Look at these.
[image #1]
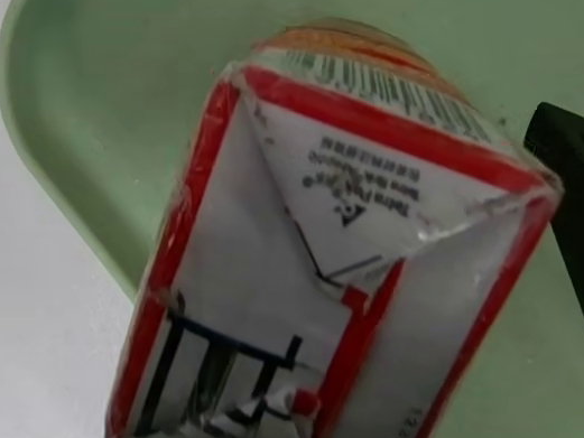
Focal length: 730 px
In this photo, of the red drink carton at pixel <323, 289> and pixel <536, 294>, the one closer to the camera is the red drink carton at pixel <323, 289>.
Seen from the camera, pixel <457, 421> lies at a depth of 17.6 centimeters.
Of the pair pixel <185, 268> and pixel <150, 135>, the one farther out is pixel <150, 135>.
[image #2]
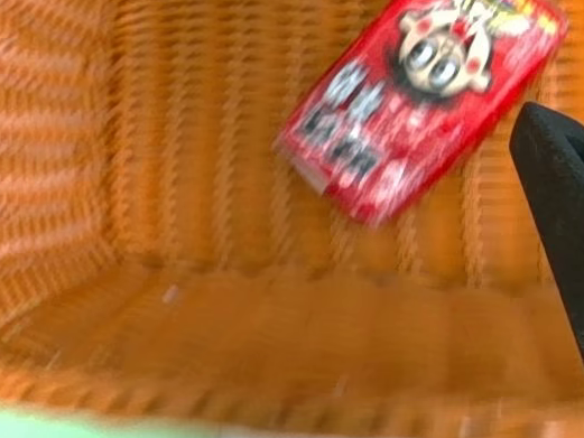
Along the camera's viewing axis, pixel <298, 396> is 21.0 centimeters out.
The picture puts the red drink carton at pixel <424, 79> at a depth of 24.4 centimeters.
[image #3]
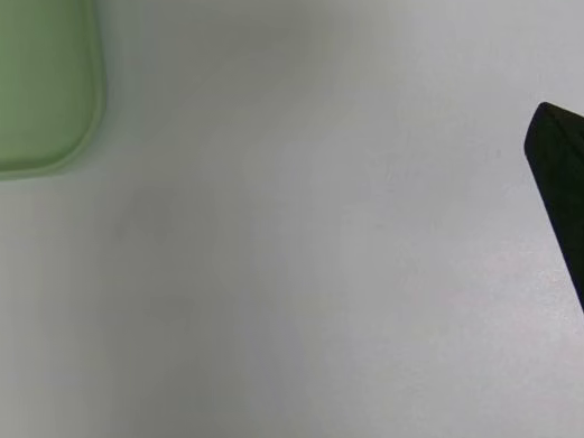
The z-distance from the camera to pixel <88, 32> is 30.0 centimeters.
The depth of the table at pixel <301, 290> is 31.4 centimeters.
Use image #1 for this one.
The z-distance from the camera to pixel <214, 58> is 16.0 centimeters.
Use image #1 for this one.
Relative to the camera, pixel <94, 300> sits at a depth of 17.6 centimeters.
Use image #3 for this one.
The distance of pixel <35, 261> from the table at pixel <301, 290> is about 12.2 centimeters.
